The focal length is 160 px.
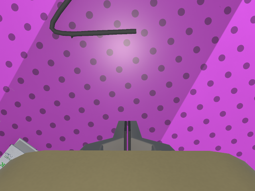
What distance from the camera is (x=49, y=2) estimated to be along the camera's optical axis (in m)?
0.149

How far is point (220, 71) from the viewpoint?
165mm

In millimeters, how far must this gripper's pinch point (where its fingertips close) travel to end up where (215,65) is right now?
120

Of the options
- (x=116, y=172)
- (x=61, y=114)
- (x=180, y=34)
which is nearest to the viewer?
(x=116, y=172)

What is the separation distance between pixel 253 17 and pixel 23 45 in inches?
8.94

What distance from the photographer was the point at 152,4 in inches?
5.85

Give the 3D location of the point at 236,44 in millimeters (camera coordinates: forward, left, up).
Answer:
(158, -109, 51)

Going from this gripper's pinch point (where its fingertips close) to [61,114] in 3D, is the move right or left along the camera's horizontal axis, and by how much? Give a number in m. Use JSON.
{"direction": "left", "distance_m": 0.075}

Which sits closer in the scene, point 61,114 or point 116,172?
point 116,172

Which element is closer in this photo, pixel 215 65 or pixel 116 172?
pixel 116 172

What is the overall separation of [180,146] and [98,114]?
0.342 feet

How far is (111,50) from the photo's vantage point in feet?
0.523

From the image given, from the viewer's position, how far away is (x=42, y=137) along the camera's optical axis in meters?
0.186

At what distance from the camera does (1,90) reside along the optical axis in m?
0.171

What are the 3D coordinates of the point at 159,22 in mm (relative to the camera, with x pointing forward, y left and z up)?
(153, -31, 71)

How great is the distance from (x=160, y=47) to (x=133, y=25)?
0.034m

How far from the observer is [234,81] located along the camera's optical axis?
0.167 meters

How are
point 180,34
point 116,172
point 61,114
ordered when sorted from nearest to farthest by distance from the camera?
point 116,172, point 180,34, point 61,114

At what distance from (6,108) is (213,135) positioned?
238 millimetres

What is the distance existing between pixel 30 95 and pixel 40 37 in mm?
63

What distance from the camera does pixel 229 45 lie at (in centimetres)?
15.8

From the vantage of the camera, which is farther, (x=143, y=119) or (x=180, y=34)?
(x=143, y=119)

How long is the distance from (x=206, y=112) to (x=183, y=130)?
3.3 cm

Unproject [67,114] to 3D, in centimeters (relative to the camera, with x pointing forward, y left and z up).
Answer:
(17.8, 6.8, -2.1)

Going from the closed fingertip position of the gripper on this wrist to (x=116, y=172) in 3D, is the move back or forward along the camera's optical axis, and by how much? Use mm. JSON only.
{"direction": "back", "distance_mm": 71}

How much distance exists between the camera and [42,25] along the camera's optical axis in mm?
154

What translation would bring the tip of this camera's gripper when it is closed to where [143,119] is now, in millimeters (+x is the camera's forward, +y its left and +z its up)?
(66, -18, 1)
